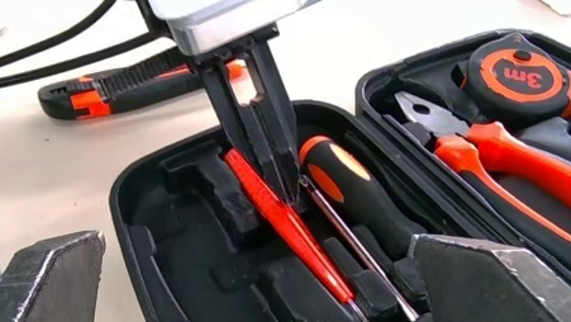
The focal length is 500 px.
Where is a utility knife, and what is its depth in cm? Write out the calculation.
Pixel: (124, 86)
Opposite edges: (113, 70), (126, 111)
Span in pixels = sqrt((126 - 113)**2 + (111 - 70)**2) = 43 px
Real span ~ 2.6 cm
Depth = focal length * real span / span in pixels = 500 * 2.6 / 43 = 30.2 cm
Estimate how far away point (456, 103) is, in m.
0.263
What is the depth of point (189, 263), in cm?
22.9
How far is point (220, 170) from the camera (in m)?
0.244
